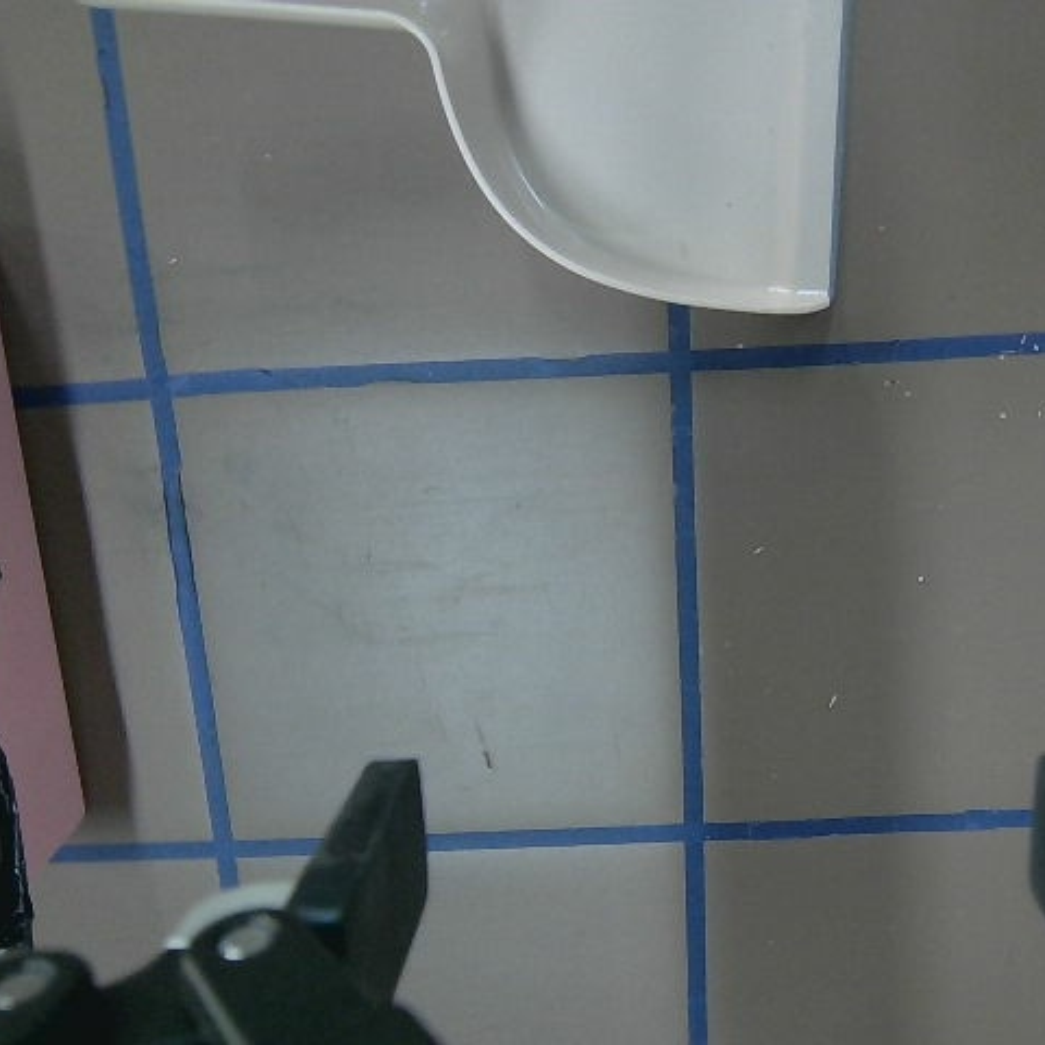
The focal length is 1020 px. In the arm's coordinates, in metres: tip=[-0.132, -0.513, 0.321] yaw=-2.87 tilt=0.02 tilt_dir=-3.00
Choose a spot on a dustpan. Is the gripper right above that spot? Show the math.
Dustpan: pixel (649, 140)
Where the gripper would land: (682, 459)
Gap right in the image ~ -0.013 m
Gap up in the image ~ 0.141 m
Image right, in the arm's axes = (cos(yaw), sin(yaw)) = (cos(-2.87), sin(-2.87)) = (-0.963, -0.268)
Image up, in the arm's axes = (-sin(yaw), cos(yaw)) = (0.268, -0.963)
Move = gap right * image right + gap up * image up = -0.013 * (-0.963, -0.268) + 0.141 * (0.268, -0.963) = (0.050, -0.132) m
New position = tip + move = (-0.132, -0.513) + (0.050, -0.132) = (-0.082, -0.645) m
Distance to move = sqrt(0.050**2 + (-0.132)**2) = 0.141 m
Lined up (within 0.02 m)? 0.141 >= 0.02, so no
